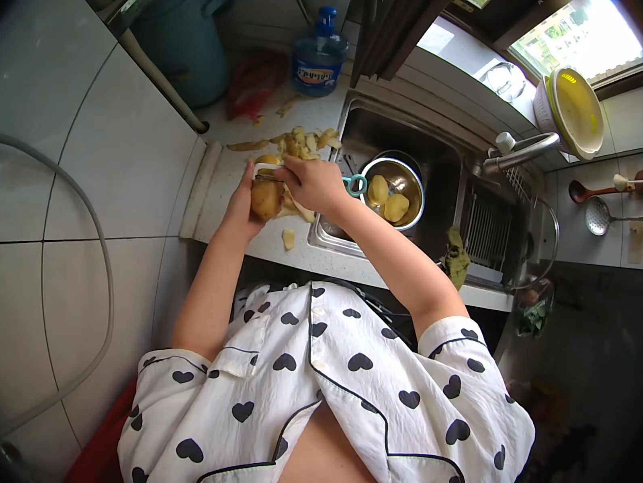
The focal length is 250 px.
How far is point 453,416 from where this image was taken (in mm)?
145

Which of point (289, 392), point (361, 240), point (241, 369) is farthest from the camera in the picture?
point (361, 240)

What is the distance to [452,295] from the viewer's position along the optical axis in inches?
11.31

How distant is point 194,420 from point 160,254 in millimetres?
352

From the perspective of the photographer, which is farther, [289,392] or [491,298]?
[491,298]

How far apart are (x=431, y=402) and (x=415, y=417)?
0.020 m

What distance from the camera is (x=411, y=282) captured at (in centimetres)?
30.9

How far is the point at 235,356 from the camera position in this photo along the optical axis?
9.20 inches

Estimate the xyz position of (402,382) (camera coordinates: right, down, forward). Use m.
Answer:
(0.080, 0.136, 0.202)

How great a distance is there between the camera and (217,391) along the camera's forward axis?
0.189 meters

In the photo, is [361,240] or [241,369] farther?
[361,240]

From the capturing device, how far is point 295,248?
21.80 inches

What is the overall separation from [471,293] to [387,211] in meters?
0.359

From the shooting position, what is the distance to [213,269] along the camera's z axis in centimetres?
33.3

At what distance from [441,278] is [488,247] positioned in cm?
65.5

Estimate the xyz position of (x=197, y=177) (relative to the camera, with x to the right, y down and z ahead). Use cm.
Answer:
(-26.7, -13.7, 47.2)

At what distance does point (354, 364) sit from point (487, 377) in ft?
0.456

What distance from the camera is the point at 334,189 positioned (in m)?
0.354

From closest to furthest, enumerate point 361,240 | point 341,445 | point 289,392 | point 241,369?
1. point 341,445
2. point 289,392
3. point 241,369
4. point 361,240

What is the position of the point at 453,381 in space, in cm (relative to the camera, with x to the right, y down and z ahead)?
(12.9, 13.4, 18.5)

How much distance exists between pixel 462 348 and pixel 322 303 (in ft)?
0.630

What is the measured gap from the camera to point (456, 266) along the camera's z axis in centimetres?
61.1
